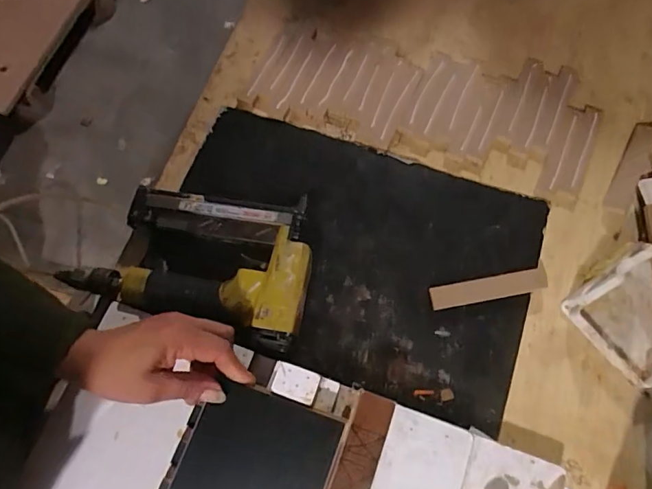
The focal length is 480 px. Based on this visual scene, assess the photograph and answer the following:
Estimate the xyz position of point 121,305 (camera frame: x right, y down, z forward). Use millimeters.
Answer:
(-192, 58, 458)

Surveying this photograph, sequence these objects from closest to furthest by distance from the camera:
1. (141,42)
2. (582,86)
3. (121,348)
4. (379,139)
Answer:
(121,348) → (379,139) → (582,86) → (141,42)

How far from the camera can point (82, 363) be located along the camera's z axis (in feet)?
1.192

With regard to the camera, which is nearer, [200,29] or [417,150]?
[417,150]

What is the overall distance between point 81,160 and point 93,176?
0.054 m

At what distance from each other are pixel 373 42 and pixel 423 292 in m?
0.324

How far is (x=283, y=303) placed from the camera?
42.8 centimetres

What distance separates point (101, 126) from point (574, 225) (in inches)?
49.81

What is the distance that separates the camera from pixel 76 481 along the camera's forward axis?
411 mm

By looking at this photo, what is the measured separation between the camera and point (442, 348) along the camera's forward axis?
1.462 feet

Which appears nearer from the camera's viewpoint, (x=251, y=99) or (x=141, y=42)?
(x=251, y=99)

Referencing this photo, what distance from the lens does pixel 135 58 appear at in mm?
1471

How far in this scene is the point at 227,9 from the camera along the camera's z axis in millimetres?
1502

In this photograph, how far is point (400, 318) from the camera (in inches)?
18.02

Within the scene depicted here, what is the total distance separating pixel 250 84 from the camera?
55.4 cm

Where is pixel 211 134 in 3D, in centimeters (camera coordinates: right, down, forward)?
(-12.9, -12.4, 54.3)

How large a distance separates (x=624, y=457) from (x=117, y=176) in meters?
1.320

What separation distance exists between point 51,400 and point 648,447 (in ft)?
1.680

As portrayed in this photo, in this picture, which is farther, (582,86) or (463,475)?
(582,86)

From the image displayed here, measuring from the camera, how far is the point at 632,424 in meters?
0.417

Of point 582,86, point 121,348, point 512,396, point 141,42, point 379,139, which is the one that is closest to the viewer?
point 121,348

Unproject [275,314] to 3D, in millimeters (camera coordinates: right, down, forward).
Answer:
(-44, 62, 424)

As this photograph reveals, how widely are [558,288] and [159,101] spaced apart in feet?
4.210
